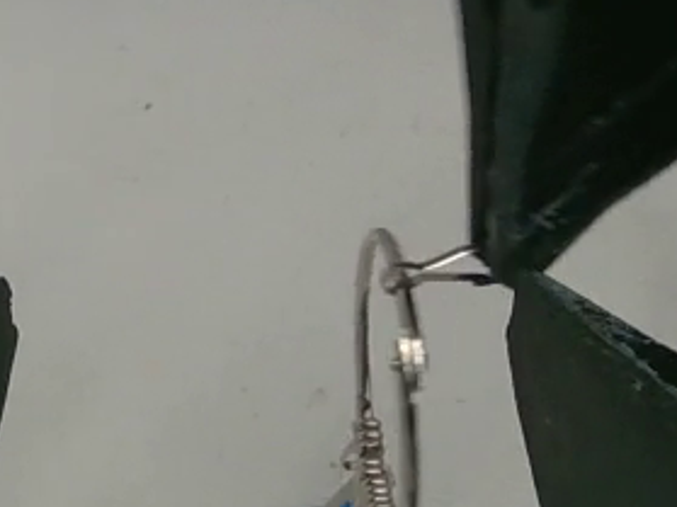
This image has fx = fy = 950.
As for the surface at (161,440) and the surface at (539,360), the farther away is the surface at (161,440).
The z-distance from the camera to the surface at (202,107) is 65 centimetres.
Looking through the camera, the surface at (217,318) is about 52 centimetres away.
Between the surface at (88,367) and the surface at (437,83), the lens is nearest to the surface at (88,367).
